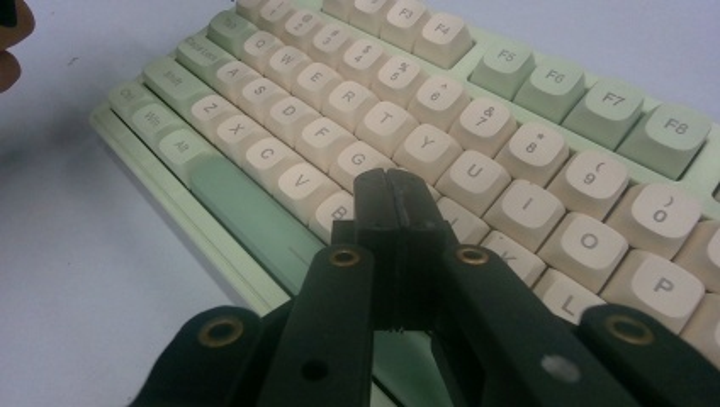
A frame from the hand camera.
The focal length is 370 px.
the point at (243, 94) depth (from camera): 150 mm.
the point at (447, 111) depth from viewpoint: 128 mm.
distance camera to the point at (150, 292): 141 mm.
the point at (170, 255) depth from viewpoint: 148 mm.
the point at (330, 185) compared to the point at (455, 280), nearer: The point at (455, 280).
